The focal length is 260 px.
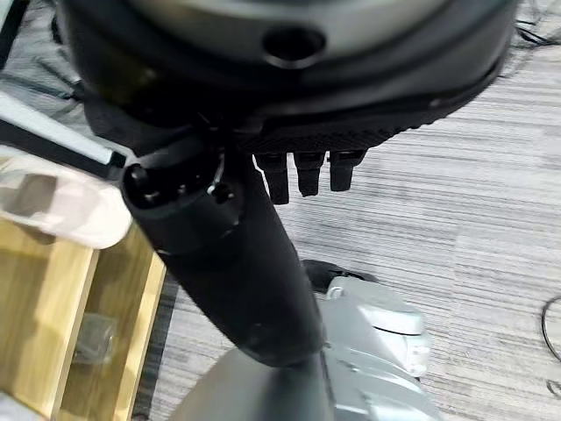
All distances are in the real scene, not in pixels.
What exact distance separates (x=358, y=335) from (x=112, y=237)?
353 mm

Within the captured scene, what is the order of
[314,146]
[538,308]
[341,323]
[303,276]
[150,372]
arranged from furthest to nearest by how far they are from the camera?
1. [150,372]
2. [538,308]
3. [341,323]
4. [303,276]
5. [314,146]

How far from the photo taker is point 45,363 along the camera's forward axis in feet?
1.243

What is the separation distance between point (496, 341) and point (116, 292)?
756mm

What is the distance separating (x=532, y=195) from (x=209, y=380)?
685 millimetres

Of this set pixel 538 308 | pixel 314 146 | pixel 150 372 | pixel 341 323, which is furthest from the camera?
pixel 150 372

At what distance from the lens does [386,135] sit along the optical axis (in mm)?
65

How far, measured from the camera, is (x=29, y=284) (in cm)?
41.1

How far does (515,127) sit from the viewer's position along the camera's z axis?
550 millimetres

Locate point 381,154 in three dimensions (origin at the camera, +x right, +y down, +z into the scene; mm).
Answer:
(231, -142, 601)

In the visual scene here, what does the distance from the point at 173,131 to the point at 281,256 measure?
0.044 m

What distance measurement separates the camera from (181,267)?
68 mm

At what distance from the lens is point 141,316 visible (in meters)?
0.545

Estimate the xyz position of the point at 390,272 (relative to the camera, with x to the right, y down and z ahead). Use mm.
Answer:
(232, 113, 555)

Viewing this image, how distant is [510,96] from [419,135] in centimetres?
19.5

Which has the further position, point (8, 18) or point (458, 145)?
point (8, 18)

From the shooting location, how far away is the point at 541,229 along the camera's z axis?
511 millimetres

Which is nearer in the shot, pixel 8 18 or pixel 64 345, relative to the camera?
pixel 64 345

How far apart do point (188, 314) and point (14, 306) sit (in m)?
0.307

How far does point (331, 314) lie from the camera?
19.1 cm

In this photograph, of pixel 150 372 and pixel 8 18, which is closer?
pixel 150 372

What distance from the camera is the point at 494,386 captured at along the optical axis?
481 millimetres

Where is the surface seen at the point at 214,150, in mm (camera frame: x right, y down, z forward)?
(-15, -16, 62)
